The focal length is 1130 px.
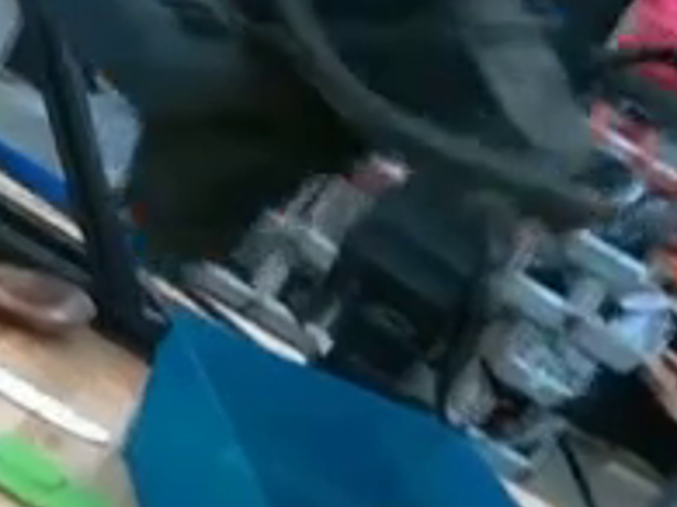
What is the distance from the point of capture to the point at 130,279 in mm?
647

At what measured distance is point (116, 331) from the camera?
65.3cm

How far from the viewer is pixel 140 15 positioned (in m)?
0.295

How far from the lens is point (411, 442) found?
61.3 centimetres

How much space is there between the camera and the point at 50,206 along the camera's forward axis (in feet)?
2.367

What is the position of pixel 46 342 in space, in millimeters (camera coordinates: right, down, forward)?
(-160, 48, 599)

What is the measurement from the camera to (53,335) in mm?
611

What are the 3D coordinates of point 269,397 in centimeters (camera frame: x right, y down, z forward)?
(-3.7, 7.4, 58.2)

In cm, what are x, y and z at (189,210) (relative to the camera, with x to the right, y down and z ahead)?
(-5.0, -1.4, 36.8)

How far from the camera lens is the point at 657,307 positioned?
7.418 ft

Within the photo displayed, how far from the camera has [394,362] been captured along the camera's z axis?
643 mm

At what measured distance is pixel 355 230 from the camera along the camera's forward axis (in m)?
0.614
